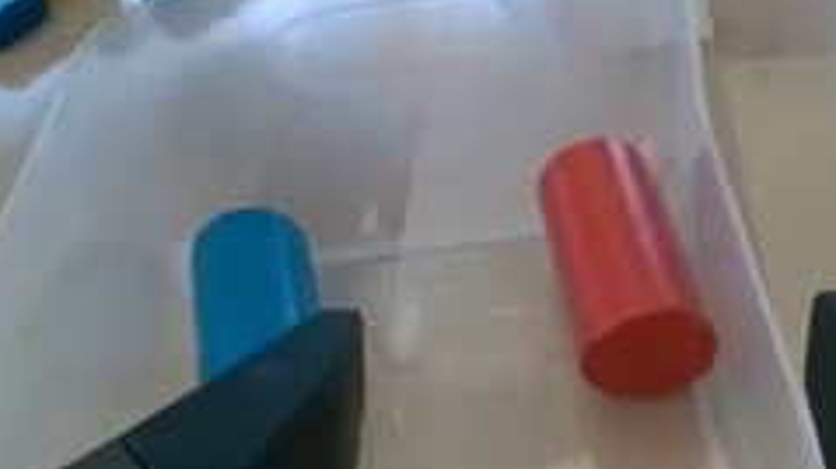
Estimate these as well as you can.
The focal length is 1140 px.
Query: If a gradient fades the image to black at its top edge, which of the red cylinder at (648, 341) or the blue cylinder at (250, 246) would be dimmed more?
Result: The blue cylinder
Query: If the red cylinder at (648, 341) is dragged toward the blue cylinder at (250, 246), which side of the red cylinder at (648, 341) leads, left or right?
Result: Left
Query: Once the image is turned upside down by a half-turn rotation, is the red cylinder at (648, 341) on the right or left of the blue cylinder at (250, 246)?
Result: Left
